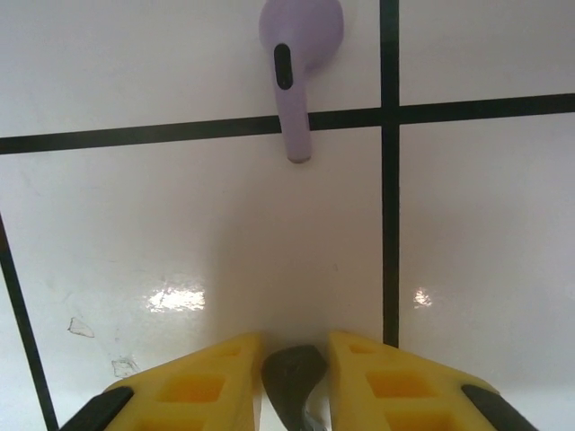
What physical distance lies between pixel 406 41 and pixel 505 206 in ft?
0.142

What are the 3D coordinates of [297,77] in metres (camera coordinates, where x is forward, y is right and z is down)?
(0.067, 0.002, -0.027)

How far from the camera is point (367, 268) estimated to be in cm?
8.7

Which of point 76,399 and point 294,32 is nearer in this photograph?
point 294,32

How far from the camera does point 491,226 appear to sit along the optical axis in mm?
82

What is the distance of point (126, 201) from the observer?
8.7cm

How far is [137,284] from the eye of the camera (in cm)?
9.2

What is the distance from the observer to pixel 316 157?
8.1 cm

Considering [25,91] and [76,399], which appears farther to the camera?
[76,399]

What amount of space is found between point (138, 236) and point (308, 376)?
5.6 cm

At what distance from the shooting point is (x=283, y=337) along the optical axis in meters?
0.093

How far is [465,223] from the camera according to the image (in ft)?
0.271

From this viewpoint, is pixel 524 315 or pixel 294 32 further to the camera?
pixel 524 315

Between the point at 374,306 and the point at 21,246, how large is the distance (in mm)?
93

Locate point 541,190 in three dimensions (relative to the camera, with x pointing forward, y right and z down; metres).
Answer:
(0.080, 0.058, -0.006)

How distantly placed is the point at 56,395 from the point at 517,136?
140 mm

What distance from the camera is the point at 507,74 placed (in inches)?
2.92

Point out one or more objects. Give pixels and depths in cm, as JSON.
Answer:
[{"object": "purple earbud", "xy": [296, 54], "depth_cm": 6.5}, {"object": "black earbud", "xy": [292, 378], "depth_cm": 8.9}]
